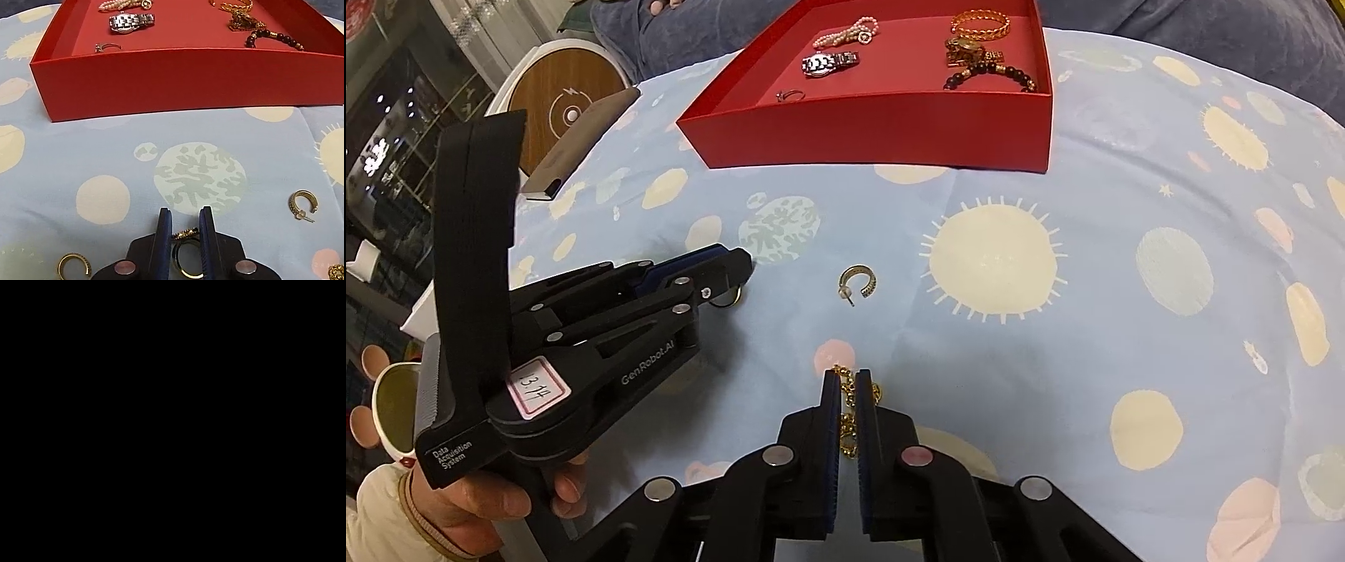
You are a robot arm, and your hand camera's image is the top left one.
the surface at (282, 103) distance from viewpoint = 187 millimetres
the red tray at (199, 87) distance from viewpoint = 166 millimetres
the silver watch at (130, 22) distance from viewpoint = 246 millimetres
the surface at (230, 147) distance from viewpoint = 163 millimetres
